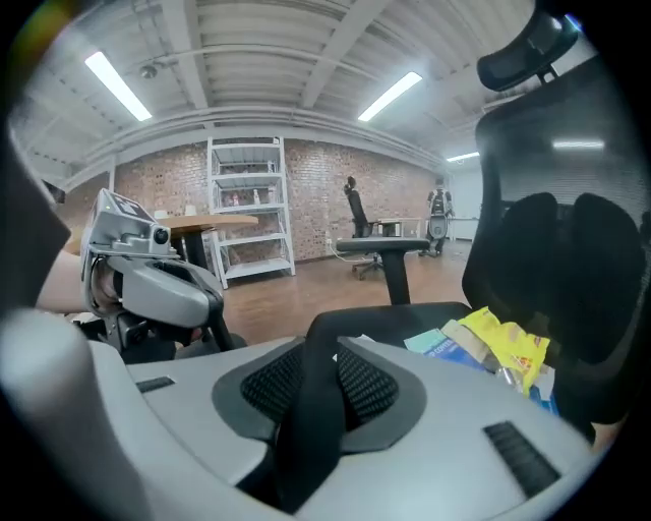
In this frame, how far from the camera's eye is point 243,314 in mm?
1216

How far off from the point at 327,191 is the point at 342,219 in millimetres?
593

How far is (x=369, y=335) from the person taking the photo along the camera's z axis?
285 millimetres

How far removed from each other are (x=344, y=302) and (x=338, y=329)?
40.41 inches

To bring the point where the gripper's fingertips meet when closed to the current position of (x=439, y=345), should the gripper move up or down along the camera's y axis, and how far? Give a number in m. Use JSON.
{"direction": "down", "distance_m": 0.100}

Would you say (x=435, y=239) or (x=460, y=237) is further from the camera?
(x=460, y=237)

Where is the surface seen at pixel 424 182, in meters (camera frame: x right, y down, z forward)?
(2.940, -2.233, 3.683)

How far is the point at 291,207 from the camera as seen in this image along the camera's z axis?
249.9 centimetres

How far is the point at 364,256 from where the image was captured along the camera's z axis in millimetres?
2778

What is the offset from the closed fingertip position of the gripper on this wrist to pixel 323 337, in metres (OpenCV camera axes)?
(0.009, 0.107, 0.190)

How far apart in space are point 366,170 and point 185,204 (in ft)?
11.133

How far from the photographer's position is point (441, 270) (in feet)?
5.973

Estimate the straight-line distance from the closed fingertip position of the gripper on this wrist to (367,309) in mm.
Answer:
293

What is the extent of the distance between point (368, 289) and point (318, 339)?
129.9 cm

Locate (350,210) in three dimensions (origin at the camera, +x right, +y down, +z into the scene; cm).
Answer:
(54.3, -98.3, 292.0)

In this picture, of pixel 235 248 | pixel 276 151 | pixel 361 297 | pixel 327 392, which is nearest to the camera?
pixel 327 392

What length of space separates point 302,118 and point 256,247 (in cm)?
226.5

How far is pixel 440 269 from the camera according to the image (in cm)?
186.3

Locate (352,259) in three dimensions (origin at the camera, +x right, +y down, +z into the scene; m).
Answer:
(0.516, 0.003, 2.648)

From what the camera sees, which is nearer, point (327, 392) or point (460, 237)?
point (327, 392)

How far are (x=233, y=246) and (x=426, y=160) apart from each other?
205.22 inches

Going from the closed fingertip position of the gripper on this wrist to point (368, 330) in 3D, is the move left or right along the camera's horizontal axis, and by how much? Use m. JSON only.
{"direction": "right", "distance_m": 0.103}

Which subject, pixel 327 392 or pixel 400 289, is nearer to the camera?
pixel 327 392

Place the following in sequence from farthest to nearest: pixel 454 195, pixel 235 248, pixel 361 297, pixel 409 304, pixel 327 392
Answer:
pixel 454 195 > pixel 235 248 > pixel 361 297 > pixel 409 304 > pixel 327 392

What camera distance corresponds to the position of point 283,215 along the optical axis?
2.454m

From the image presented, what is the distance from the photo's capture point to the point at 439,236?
2439mm

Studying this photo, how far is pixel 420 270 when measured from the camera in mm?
1920
